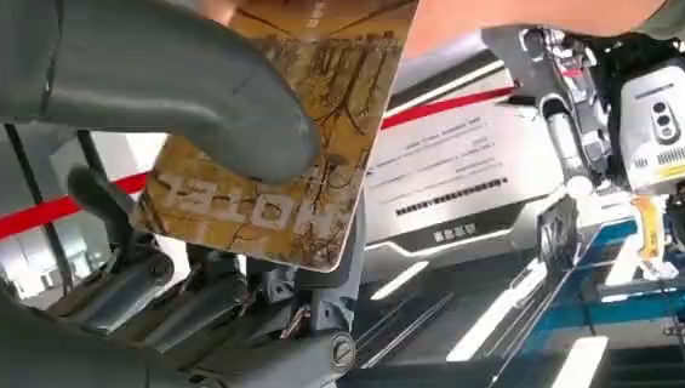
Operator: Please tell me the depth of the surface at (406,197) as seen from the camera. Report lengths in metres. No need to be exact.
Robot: The depth is 7.00m.
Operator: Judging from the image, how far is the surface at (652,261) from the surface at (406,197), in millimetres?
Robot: Around 5247mm, point to point.
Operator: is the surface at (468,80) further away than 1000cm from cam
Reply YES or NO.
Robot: NO
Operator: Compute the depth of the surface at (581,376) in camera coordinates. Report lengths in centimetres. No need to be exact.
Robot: It's 296cm away.
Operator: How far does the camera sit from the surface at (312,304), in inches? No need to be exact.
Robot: Roughly 5in.
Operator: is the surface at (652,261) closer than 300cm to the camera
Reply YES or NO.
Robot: YES
